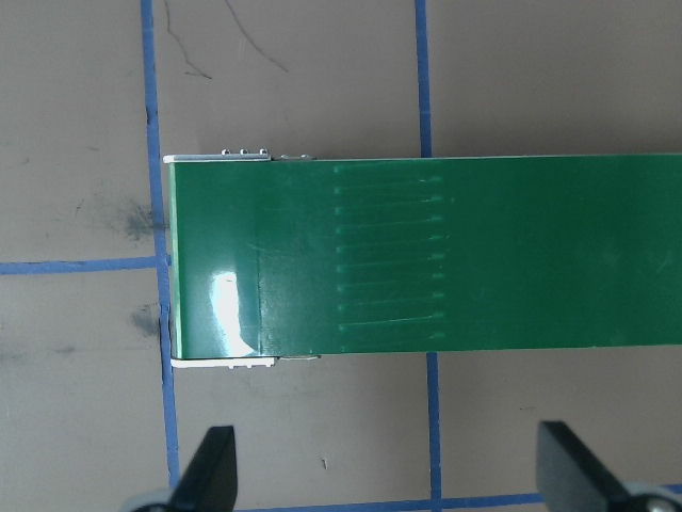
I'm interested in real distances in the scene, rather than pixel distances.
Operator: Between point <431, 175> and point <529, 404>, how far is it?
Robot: ~24.3 centimetres
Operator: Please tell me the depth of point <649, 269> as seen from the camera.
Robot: ~39.4 centimetres
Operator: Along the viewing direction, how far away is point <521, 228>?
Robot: ~38.9 centimetres
